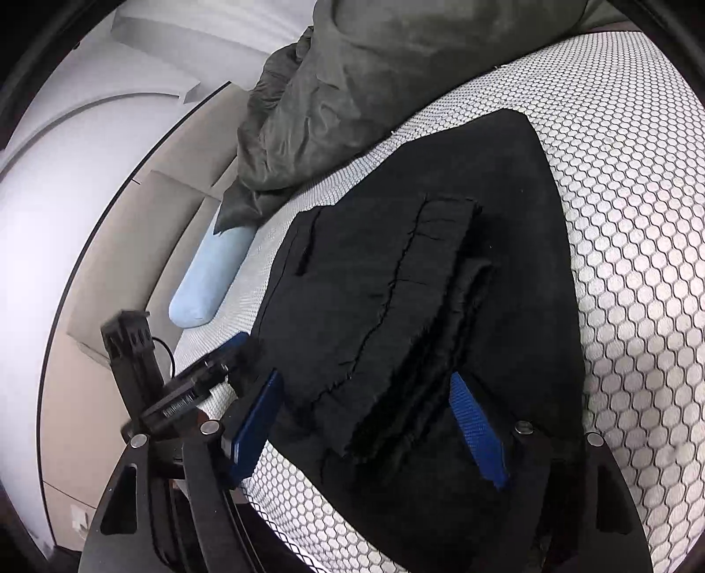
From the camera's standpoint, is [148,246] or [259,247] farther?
[148,246]

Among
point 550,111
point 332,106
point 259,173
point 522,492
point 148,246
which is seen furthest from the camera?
point 148,246

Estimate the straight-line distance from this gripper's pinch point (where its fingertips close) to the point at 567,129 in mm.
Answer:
240

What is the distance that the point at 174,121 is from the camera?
1071 mm

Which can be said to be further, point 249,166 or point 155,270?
point 155,270

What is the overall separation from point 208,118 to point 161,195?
0.610m

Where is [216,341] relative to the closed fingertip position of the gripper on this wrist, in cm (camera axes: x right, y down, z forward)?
(-35.4, 6.7, 45.5)

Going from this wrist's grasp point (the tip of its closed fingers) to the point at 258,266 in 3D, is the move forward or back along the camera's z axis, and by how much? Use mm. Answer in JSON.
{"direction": "forward", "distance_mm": 456}

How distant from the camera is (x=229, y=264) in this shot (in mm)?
781

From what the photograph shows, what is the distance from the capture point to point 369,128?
414 mm

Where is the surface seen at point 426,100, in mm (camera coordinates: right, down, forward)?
(101, -315, 340)

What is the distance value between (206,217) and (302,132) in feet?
2.898

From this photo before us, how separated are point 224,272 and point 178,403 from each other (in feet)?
2.116

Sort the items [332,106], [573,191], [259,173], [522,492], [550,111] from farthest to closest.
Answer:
1. [259,173]
2. [332,106]
3. [550,111]
4. [573,191]
5. [522,492]

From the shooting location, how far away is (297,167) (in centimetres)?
55.0

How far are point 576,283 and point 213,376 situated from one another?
31.6 centimetres

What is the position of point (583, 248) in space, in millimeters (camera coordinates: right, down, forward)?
(124, -28, 114)

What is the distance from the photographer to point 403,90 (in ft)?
1.087

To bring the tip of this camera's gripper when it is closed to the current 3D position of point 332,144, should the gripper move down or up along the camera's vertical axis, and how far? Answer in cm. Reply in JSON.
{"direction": "up", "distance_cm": 33.4}

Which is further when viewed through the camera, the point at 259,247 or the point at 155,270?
the point at 155,270

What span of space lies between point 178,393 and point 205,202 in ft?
4.013

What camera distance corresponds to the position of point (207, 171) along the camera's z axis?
113.2 cm

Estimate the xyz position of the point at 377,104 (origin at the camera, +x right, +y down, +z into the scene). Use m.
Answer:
(0.025, -0.320, 0.366)

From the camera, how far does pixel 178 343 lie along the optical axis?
1.019 metres

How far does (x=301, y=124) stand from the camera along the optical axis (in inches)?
18.95

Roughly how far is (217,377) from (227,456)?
0.731 ft

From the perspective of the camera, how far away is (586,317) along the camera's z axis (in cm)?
10.3
